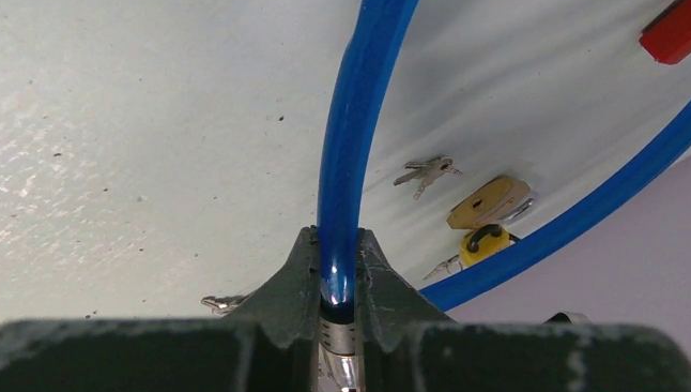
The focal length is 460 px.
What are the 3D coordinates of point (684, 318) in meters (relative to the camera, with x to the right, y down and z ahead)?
(0.507, 0.183, 0.687)

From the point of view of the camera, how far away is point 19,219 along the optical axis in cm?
14.3

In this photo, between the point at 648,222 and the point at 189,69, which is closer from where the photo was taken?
the point at 189,69

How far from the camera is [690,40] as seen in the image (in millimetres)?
219

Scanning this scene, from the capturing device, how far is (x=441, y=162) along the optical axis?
253 mm

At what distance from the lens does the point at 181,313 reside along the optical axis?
0.913ft

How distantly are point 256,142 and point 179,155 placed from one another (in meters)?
0.03

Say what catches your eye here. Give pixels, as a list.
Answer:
- cable (339, 243)
- yellow padlock (485, 246)

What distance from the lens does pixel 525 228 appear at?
56.7cm

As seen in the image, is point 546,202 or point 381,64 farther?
point 546,202

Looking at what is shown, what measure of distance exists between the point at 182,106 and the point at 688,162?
0.84 m

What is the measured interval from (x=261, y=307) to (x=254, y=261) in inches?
7.18

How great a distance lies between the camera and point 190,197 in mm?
176

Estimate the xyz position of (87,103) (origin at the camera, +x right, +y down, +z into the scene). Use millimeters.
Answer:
(-66, -24, 117)

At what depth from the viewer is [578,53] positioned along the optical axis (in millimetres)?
218

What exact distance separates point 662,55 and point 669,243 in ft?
2.02

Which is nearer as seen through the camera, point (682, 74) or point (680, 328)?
point (682, 74)

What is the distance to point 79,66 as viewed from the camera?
0.11 m
